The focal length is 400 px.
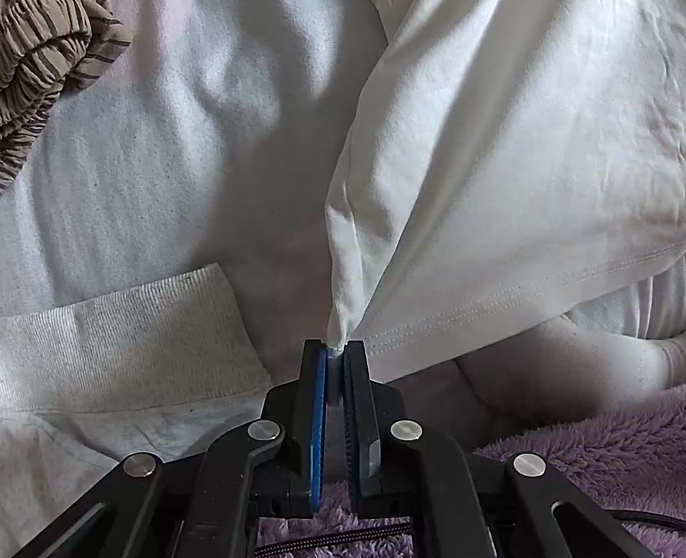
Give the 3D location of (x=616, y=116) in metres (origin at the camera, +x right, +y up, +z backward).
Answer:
(0.157, 0.088, -0.175)

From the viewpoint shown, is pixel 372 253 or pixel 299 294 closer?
pixel 372 253

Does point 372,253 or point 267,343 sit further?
point 267,343

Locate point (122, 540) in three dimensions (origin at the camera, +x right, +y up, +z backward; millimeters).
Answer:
(-36, -45, -49)

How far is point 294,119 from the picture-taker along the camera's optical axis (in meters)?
0.154

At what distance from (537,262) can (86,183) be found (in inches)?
8.19

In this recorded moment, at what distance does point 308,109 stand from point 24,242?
14.7 cm

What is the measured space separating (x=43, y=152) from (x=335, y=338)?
6.08 inches

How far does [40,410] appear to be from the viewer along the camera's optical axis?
0.160 meters

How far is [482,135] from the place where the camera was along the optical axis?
0.511ft

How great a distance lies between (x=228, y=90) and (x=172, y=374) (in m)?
0.126

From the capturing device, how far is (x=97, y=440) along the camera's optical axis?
16.1cm

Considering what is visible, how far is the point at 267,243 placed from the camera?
0.167 m

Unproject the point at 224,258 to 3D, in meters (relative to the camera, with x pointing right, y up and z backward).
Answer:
(-0.050, 0.008, -0.165)

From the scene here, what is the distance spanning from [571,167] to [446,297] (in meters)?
0.095

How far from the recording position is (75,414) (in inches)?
6.36

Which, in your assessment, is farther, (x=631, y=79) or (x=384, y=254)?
(x=631, y=79)

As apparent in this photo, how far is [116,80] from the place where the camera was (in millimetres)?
136

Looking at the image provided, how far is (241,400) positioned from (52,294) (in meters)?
0.103

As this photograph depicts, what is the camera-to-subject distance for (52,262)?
0.488 feet

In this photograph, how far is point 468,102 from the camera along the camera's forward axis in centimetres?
15.2
